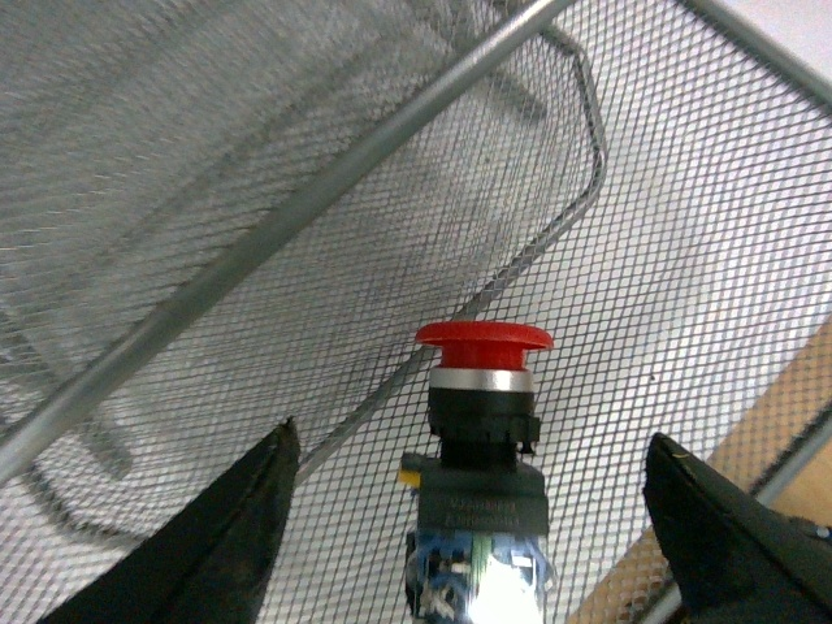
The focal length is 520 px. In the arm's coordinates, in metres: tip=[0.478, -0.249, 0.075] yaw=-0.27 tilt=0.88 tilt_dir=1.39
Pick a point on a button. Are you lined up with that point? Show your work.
Button: at (481, 443)
Going straight down, the gripper lands at: (461, 444)
Offset right in the image ≈ 0.005 m
Offset up in the image ≈ 0.000 m
Image right, in the arm's axes = (cos(yaw), sin(yaw)) = (cos(-0.27), sin(-0.27)) = (0.964, -0.267)
Image up, in the arm's axes = (-sin(yaw), cos(yaw)) = (0.267, 0.964)
Move = offset right · image right + offset up · image up = 0.005 · (0.964, -0.267) + 0.000 · (0.267, 0.964) = (0.005, -0.001) m
Goal = tip + move = (0.478, -0.249) + (0.005, -0.001) = (0.483, -0.250) m
Distance to move = √(0.005² + (-0.001)²) = 0.005 m
Lined up (within 0.02 m)? 0.005 < 0.02, so yes
